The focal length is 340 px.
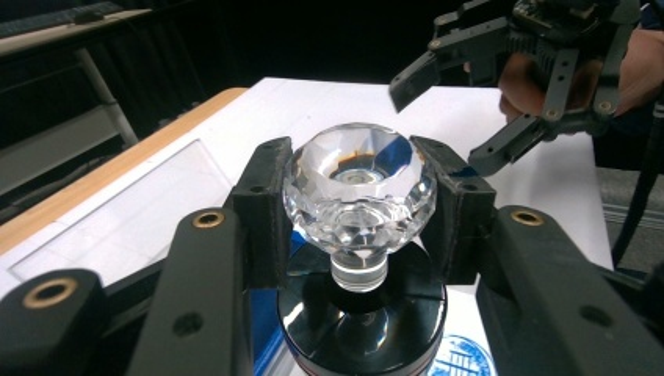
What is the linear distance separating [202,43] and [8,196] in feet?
3.307

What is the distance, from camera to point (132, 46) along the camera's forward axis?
189.1 centimetres

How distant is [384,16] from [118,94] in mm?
1608

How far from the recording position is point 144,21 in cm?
112.1

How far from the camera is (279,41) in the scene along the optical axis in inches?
47.82

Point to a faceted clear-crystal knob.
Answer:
(359, 177)

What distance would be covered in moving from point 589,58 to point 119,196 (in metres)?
0.300

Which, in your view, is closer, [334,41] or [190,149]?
[190,149]

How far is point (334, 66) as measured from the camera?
1.123 metres

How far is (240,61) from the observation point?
4.547 ft

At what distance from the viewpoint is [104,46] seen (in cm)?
175.9

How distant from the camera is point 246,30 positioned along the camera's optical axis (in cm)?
128.8

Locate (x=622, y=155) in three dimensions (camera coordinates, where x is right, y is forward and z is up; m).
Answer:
(1.024, 1.191, 0.116)

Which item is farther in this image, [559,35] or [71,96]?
[71,96]

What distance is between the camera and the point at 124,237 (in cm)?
22.1

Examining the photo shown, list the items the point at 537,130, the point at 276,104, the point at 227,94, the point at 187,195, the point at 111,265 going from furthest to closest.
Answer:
the point at 227,94 > the point at 276,104 > the point at 187,195 > the point at 111,265 > the point at 537,130

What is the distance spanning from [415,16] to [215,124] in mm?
639

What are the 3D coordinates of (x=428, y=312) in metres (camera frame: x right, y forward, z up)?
(0.029, 0.102, -0.037)
